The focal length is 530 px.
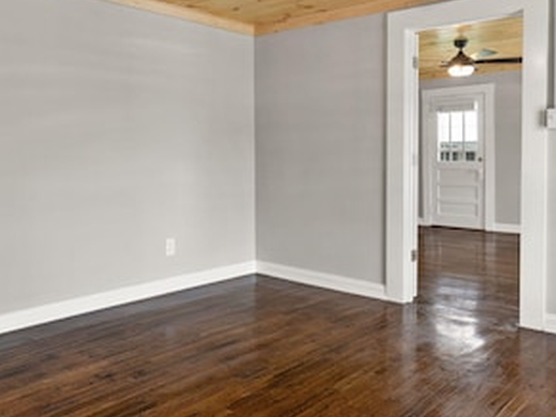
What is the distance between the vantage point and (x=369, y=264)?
4.49 metres

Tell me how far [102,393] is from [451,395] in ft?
5.62

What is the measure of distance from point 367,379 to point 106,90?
2.69m

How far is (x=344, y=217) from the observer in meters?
4.62

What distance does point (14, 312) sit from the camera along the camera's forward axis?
139 inches

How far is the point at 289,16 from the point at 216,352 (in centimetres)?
298

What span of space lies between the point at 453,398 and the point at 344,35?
117 inches

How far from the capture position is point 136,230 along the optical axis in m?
4.23

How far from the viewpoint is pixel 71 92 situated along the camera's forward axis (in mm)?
3685

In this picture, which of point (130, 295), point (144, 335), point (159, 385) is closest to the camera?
point (159, 385)

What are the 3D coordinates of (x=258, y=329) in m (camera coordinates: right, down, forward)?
(-0.14, 0.79, 3.65)

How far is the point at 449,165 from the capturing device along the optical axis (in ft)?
28.0

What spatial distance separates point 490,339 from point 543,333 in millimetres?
406

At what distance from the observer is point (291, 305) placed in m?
4.23

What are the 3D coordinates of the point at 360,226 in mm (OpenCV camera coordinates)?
(680, 128, 4528)

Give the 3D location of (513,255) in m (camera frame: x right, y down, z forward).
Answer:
(2.66, 0.49, 6.25)

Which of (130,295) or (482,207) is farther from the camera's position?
(482,207)

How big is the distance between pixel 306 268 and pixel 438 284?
1197mm

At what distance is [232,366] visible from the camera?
3053 millimetres

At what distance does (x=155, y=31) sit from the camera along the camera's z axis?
420 cm

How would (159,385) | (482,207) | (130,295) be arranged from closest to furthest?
(159,385) → (130,295) → (482,207)

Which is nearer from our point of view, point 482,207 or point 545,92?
point 545,92

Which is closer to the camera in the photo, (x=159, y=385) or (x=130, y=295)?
(x=159, y=385)
